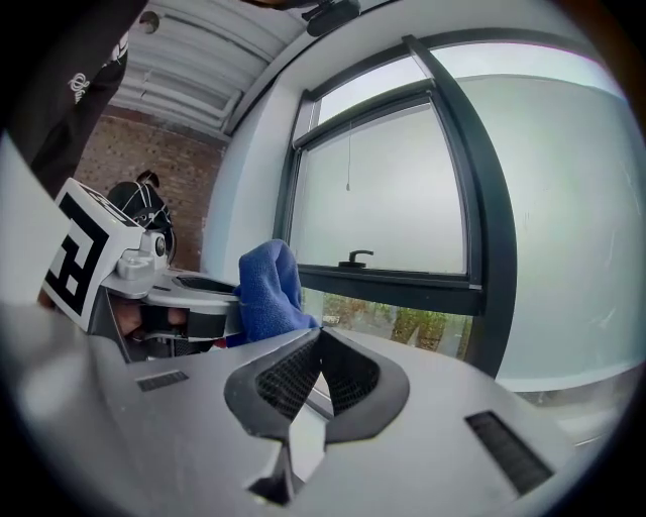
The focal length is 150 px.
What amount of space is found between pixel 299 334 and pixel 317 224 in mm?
700

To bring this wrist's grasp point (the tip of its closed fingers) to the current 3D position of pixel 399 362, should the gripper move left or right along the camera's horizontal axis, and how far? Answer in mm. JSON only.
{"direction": "right", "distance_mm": 44}

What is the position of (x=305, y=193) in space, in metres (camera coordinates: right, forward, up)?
(-0.108, 0.845, 0.366)

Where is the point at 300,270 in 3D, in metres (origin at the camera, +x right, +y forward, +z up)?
(-0.110, 0.702, -0.064)

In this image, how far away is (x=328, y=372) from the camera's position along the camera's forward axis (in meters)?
0.09

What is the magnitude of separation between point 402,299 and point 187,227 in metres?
1.77

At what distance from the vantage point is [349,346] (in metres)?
0.08

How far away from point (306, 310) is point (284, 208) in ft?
1.93

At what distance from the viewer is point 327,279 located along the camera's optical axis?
61.1cm

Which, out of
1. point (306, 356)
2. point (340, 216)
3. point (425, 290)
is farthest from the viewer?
point (340, 216)

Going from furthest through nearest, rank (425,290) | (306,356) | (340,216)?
(340,216) > (425,290) > (306,356)

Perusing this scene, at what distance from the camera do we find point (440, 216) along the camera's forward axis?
404 mm

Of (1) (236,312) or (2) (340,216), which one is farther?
(2) (340,216)

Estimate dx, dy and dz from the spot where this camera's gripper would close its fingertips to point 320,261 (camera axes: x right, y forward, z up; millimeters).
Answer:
(-10, 607, 31)

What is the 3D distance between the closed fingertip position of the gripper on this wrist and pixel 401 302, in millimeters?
403

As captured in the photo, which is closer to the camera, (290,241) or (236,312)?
(236,312)

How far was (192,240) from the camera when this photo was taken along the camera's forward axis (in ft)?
3.96

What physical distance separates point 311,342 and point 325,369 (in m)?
0.03

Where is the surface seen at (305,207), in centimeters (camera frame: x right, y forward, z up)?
(-10.5, 83.7, 27.7)

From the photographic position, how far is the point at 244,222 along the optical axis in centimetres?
72.1

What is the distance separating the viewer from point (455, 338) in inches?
14.09

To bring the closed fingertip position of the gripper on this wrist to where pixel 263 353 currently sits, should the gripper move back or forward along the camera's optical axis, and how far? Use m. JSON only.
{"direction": "back", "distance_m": 0.038}

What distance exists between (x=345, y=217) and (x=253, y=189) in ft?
1.69

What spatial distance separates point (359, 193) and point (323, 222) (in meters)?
0.22

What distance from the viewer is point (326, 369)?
3.74 inches

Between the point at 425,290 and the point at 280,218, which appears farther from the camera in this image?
the point at 280,218

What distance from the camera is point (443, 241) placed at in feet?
1.28
